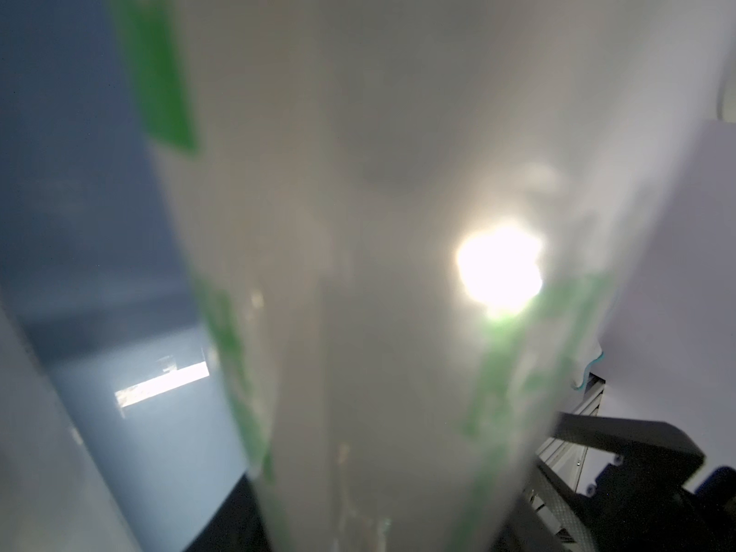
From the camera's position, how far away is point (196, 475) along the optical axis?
0.135 meters

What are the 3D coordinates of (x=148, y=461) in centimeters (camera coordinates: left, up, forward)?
(8.6, -6.8, 12.1)

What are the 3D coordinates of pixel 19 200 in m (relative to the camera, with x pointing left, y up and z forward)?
(0.090, 0.018, 0.079)

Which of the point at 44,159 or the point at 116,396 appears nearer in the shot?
the point at 44,159

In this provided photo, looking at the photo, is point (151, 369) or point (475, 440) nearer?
point (475, 440)

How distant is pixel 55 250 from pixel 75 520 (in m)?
0.094

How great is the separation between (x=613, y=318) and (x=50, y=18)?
1.990ft

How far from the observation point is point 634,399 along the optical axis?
491 mm

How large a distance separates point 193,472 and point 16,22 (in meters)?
0.148

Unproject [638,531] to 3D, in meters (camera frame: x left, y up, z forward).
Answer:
(-0.108, -0.096, 0.126)

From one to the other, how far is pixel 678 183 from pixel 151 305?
20.33 inches

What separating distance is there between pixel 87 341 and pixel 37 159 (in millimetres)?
53

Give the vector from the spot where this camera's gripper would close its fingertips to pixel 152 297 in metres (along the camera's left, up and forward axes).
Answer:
(0.074, 0.042, 0.010)

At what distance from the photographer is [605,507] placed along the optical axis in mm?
127

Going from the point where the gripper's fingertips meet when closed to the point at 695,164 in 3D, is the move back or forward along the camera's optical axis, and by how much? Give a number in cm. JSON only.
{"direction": "forward", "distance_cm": 25.3}

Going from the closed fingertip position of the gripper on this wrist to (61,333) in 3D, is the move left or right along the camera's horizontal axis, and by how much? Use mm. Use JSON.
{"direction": "left", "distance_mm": 94}

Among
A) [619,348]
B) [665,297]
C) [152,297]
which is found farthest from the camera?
[619,348]

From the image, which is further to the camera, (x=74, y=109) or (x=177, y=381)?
(x=177, y=381)

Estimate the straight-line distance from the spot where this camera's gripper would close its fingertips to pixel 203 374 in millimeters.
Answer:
72

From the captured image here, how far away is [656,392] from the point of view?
0.463 m

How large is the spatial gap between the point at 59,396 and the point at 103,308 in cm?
3.0

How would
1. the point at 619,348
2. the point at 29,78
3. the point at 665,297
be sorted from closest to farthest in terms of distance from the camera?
1. the point at 29,78
2. the point at 665,297
3. the point at 619,348

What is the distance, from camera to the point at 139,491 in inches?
4.82

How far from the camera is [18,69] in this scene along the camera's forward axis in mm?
72

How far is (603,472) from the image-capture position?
12.8cm

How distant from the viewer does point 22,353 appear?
3.57 inches

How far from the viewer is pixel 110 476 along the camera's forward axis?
115 millimetres
